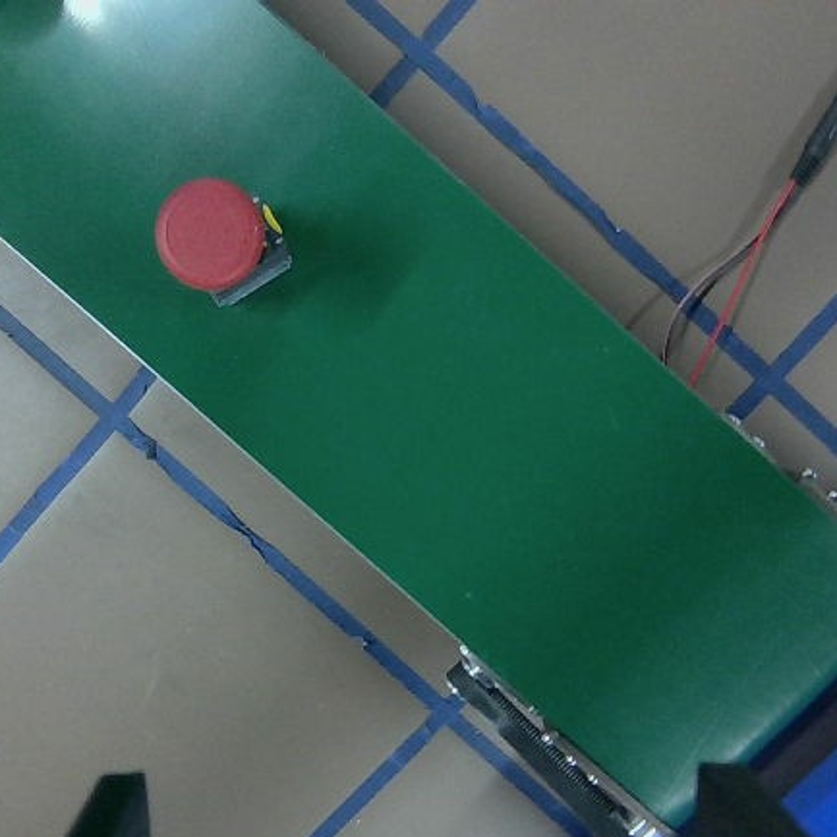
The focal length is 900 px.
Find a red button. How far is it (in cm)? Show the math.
Position in the image: (211, 223)
Edge pixels: (172, 273), (249, 196)
Size in the image = sqrt((249 - 172)^2 + (273 - 196)^2) = 109 px
Real size ≈ 3.9 cm
Depth = focal length * real size / size in the image = 900 * 3.9 / 109 = 32.2 cm
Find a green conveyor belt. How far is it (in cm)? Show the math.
Position in the image: (426, 381)
Edge pixels: (216, 421), (441, 166)
Size in the image = sqrt((441 - 216)^2 + (421 - 166)^2) = 340 px
Real size ≈ 14.5 cm
Depth = focal length * real size / size in the image = 900 * 14.5 / 340 = 38.4 cm
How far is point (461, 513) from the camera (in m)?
0.397
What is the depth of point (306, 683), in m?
0.490
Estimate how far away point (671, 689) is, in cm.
40.2
